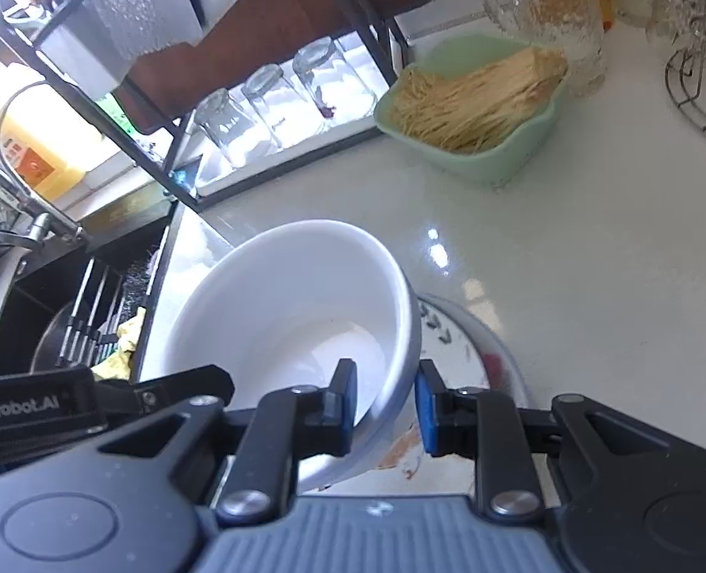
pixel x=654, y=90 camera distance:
305 millimetres
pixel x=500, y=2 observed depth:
332 millimetres
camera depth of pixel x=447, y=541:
49 millimetres
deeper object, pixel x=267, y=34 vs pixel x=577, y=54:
pixel x=267, y=34
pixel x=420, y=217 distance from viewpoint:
364 millimetres
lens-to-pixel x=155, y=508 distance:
53 millimetres
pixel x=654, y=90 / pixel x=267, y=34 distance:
381 millimetres
